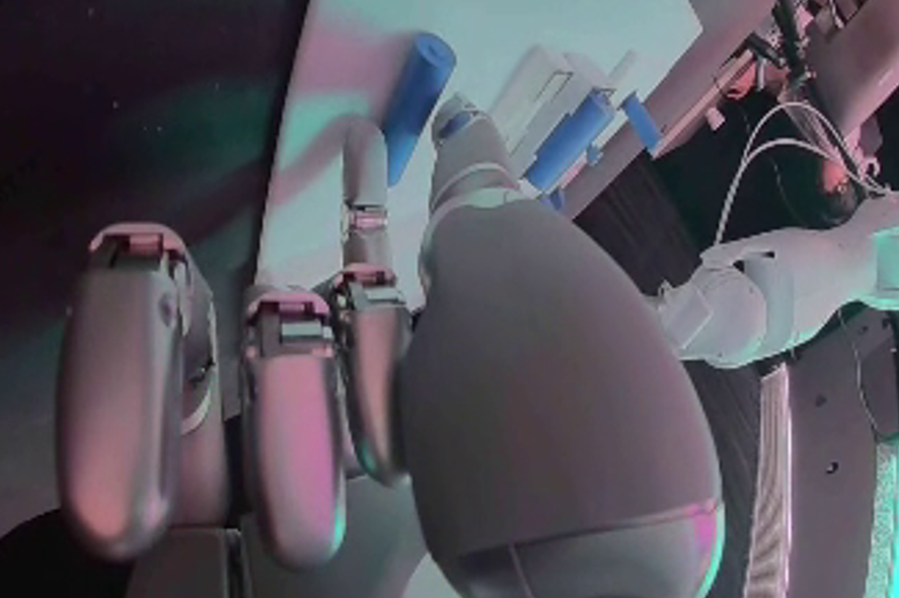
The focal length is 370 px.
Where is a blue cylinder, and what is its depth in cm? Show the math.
Location: (579, 125)
Edges: (532, 180), (607, 98)
Size in pixels = √((607 − 532)² + (180 − 98)²) = 111 px
True size ≈ 5.8 cm
Depth = focal length × true size ÷ size in pixels = 370 × 5.8 ÷ 111 = 19.3 cm
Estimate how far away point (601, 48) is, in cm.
18.8
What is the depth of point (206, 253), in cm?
13.0
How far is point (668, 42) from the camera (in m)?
0.25
